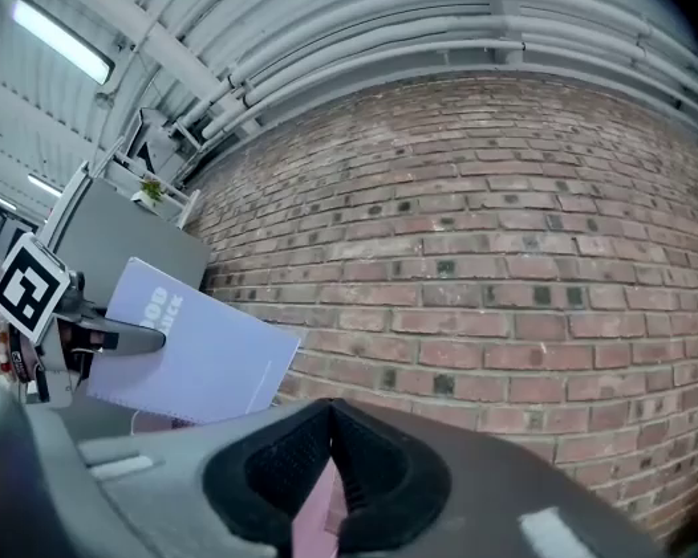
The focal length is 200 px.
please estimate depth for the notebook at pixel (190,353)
about 20.0 centimetres
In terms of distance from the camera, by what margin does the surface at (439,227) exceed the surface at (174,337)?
about 27.1 centimetres
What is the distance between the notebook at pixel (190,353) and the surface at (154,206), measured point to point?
about 71.6 centimetres
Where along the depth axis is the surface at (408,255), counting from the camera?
about 45.9 centimetres
